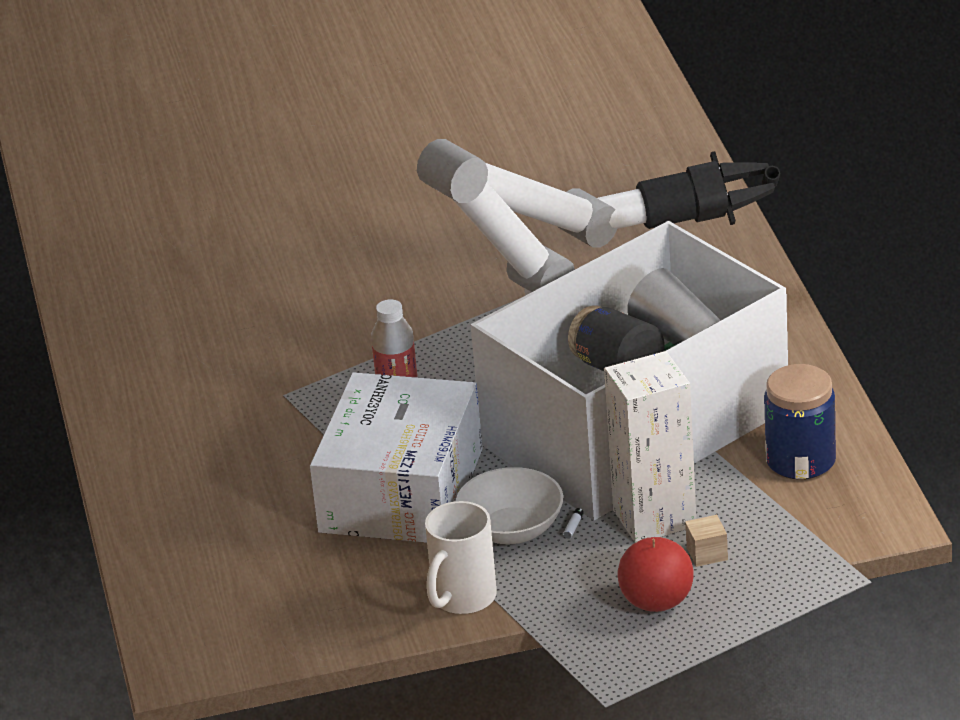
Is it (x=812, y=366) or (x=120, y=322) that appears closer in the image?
(x=812, y=366)

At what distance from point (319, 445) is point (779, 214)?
2139 mm

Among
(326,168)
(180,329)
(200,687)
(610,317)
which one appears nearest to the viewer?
(200,687)

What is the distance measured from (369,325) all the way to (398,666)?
2.081ft

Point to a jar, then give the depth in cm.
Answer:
[612, 337], 394.4 cm

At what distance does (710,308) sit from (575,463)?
0.313m

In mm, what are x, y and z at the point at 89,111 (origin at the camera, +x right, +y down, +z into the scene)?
(-530, -337, 4718)

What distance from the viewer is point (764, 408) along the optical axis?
392.0 cm

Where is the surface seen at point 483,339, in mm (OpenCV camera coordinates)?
(4, -23, 3924)

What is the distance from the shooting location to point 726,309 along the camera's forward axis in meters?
4.052

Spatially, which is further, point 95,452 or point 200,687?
point 95,452

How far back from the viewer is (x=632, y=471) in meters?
3.800

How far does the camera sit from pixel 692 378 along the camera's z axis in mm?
3906

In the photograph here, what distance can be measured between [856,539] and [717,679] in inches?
43.73

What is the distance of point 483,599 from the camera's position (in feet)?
12.398

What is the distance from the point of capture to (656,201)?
13.811ft

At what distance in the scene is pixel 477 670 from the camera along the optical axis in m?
4.971

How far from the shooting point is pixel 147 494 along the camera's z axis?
400.1 centimetres
